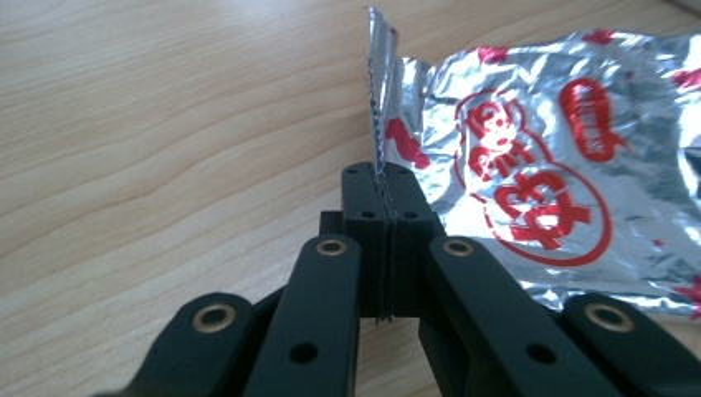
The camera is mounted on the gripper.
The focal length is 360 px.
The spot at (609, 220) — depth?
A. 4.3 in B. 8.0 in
A. 4.3 in

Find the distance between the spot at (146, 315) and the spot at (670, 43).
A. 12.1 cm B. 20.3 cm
B. 20.3 cm

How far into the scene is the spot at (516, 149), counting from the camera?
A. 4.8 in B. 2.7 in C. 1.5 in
A. 4.8 in

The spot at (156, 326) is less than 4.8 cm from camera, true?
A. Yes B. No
B. No

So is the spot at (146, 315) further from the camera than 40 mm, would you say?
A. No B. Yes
B. Yes

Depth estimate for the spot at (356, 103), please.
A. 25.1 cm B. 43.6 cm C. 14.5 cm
C. 14.5 cm

